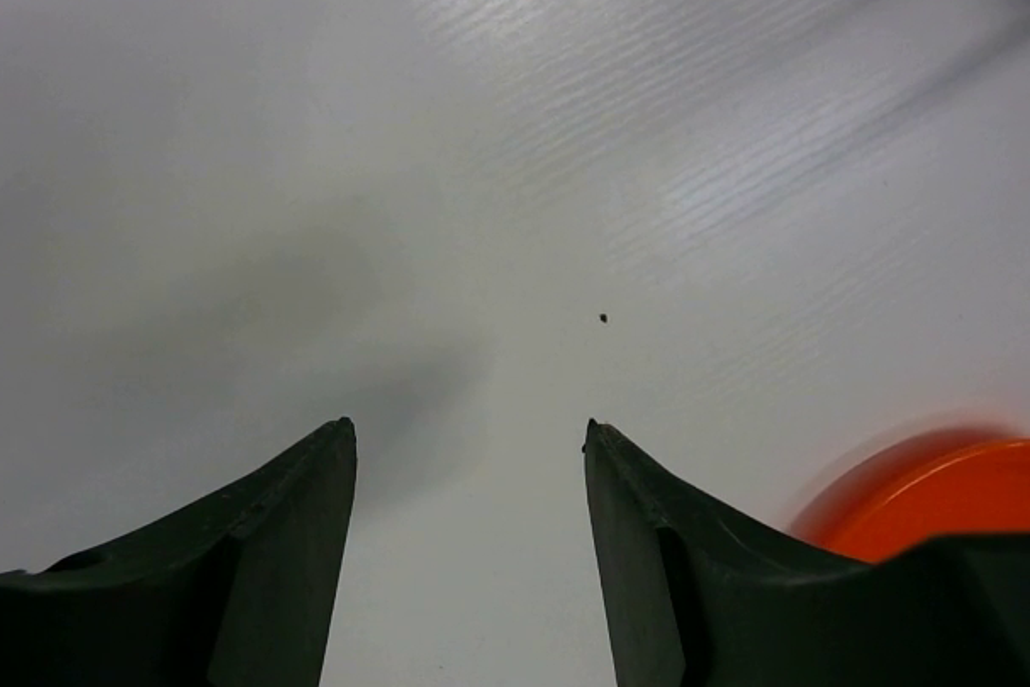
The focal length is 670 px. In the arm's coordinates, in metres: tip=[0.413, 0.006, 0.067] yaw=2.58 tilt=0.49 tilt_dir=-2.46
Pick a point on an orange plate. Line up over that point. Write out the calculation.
Orange plate: at (976, 489)
Where the gripper would land: (442, 343)
Gap right in the picture ≈ 0.221 m
Gap up in the picture ≈ -0.086 m
Picture right, in the arm's axes = (cos(yaw), sin(yaw)) = (cos(2.58), sin(2.58)) = (-0.846, 0.533)
Picture up, in the arm's axes = (-sin(yaw), cos(yaw)) = (-0.533, -0.846)
Move = gap right × picture right + gap up × picture up = 0.221 × (-0.846, 0.533) + (-0.086) × (-0.533, -0.846) = (-0.141, 0.191) m
Goal = tip + move = (0.413, 0.006) + (-0.141, 0.191) = (0.272, 0.197) m
Distance to move = √((-0.141)² + 0.191²) = 0.237 m
Lined up before the move (within 0.02 m)? 0.237 ≥ 0.02, so no
